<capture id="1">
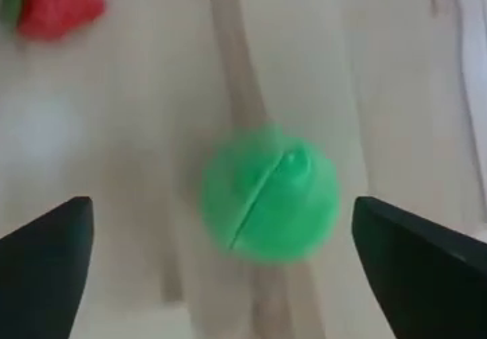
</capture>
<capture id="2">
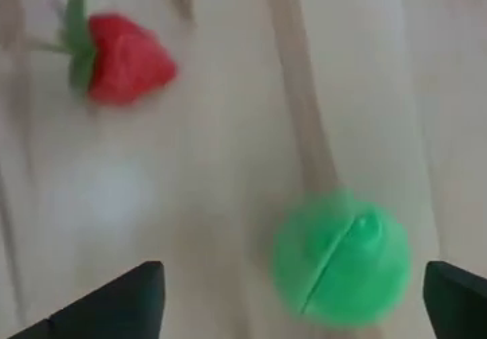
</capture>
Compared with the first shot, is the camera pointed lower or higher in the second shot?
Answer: Higher.
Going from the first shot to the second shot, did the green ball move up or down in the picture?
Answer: Down.
